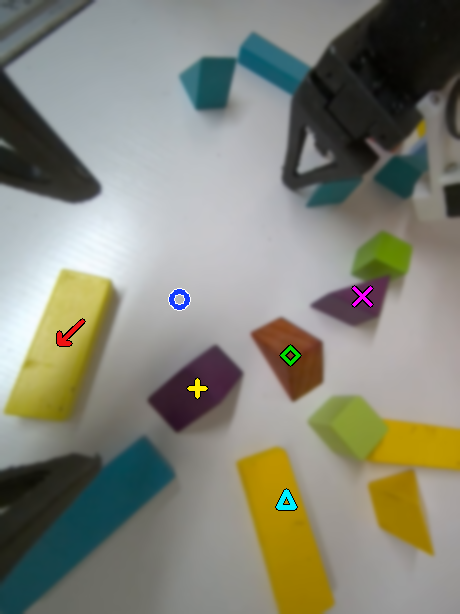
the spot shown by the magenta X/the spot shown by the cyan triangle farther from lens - the spot shown by the magenta X
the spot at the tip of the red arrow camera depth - 16.2 centimeters
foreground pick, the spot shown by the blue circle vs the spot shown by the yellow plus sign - the spot shown by the yellow plus sign
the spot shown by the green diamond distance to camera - 17.5 centimeters
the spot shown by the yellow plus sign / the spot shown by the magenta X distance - 13.3 centimeters
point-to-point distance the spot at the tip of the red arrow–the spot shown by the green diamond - 13.3 centimeters
